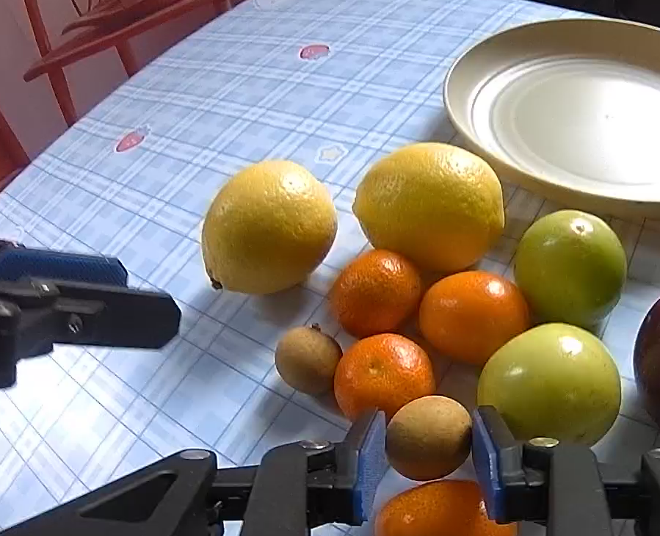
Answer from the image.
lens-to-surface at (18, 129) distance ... 76.8 centimeters
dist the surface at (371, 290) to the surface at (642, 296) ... 11.2 centimeters
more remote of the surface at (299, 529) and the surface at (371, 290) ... The surface at (371, 290)
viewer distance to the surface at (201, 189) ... 31.9 centimeters
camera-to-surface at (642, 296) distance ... 20.2 centimeters
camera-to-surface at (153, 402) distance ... 22.4 centimeters
